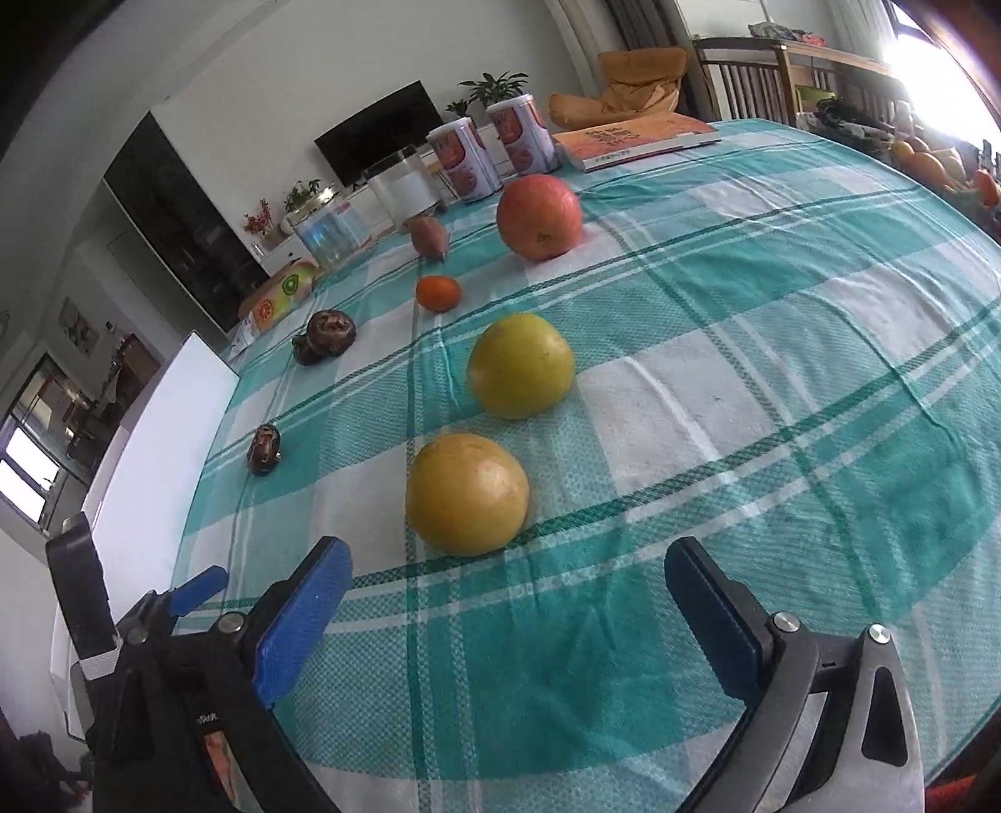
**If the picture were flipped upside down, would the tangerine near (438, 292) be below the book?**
No

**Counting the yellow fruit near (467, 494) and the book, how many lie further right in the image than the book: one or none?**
None

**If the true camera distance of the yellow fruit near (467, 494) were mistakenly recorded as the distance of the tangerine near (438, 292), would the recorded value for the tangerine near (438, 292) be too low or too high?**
Too low

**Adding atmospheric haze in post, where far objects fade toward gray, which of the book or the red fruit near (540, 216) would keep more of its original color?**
The red fruit

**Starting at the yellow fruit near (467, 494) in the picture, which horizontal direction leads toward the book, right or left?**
Right

